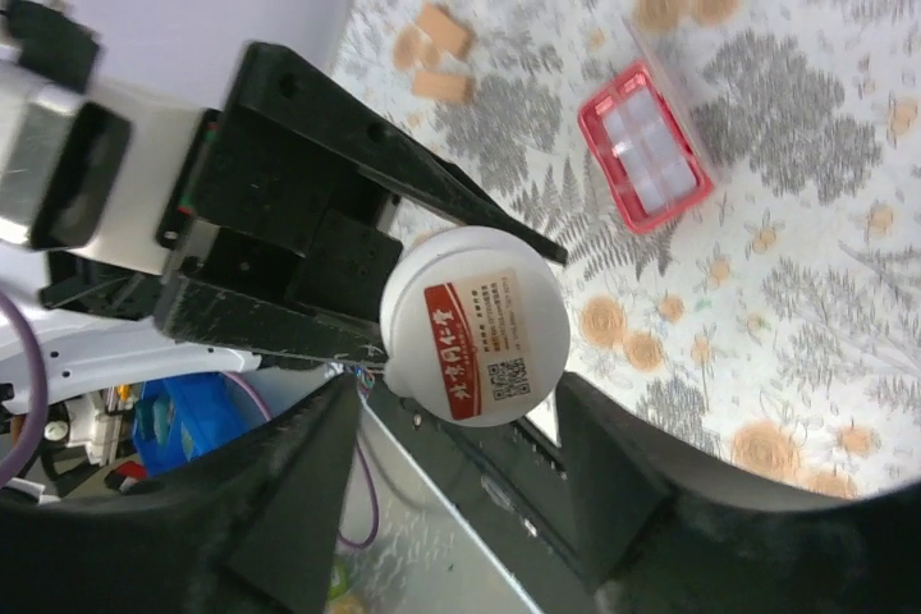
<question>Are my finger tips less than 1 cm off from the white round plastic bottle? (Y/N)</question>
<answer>N</answer>
